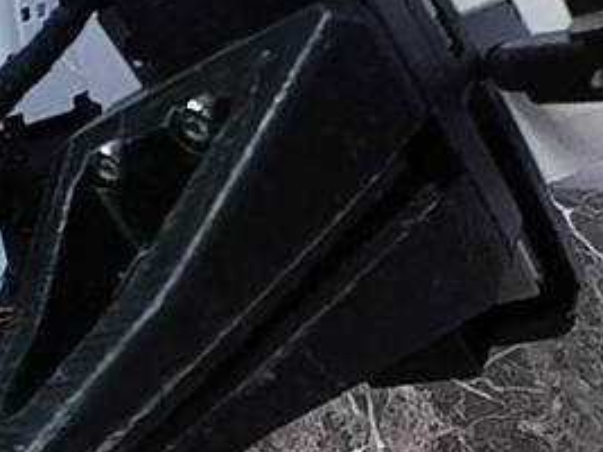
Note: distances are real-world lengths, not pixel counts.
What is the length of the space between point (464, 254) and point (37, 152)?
0.39 meters

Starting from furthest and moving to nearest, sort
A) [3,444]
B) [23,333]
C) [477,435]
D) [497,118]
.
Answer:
[477,435] → [497,118] → [23,333] → [3,444]

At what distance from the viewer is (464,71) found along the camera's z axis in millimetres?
116

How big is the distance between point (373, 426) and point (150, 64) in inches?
13.28

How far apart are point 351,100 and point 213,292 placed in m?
0.03

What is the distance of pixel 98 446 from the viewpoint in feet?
0.25

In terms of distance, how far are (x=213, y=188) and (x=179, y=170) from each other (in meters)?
0.02

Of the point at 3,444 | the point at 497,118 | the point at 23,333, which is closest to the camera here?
the point at 3,444

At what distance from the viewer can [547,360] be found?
1.584 ft

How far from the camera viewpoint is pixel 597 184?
682 millimetres

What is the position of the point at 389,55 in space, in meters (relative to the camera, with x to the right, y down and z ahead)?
(0.012, -0.022, 0.099)

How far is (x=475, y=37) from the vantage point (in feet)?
0.39

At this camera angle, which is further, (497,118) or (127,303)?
(497,118)

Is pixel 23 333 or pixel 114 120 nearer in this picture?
pixel 23 333

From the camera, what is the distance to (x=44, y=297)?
0.10m

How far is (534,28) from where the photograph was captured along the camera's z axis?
115 millimetres

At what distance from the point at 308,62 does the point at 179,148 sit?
2.6cm

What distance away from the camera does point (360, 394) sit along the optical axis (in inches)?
18.03

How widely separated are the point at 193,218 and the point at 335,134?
2.1 cm

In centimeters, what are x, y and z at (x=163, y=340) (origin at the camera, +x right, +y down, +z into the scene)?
(-1.5, 1.2, 8.2)

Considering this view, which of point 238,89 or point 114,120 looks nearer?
point 238,89

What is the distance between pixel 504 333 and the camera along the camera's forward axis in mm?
140

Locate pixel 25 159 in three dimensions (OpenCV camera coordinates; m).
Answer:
(-0.165, -0.040, 0.443)
